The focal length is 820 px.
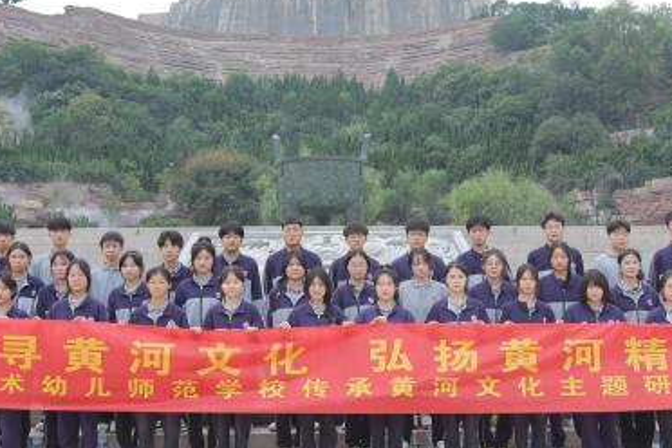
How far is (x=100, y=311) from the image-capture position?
5169 mm

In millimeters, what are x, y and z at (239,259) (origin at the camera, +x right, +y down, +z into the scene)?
(-689, 251, 5852)

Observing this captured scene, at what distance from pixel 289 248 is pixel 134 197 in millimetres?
21304

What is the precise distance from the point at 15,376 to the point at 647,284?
4.04 meters

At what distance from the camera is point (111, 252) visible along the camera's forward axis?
564cm

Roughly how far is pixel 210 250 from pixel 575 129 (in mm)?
27782

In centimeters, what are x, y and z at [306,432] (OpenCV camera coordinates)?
(-18, 125, 490)

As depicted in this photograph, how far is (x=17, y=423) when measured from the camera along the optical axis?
4929 millimetres

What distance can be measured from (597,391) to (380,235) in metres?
5.82

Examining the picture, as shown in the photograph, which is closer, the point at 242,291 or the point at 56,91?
the point at 242,291

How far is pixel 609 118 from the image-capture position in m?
35.9

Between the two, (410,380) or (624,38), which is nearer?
(410,380)

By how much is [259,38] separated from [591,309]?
152ft

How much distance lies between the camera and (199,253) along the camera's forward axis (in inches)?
204

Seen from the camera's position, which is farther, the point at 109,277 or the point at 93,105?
the point at 93,105

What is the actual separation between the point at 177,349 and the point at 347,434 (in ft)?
4.06

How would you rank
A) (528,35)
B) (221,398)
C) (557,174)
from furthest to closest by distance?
(528,35) > (557,174) > (221,398)

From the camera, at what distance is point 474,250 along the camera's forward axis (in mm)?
6052

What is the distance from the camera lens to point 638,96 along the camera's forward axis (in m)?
35.7

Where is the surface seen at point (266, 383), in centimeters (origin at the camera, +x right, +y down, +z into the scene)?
(-41, 95, 489)

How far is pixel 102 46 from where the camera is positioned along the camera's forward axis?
44.6 metres

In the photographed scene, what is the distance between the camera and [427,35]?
49.1 meters

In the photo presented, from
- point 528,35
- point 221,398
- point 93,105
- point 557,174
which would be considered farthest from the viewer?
point 528,35
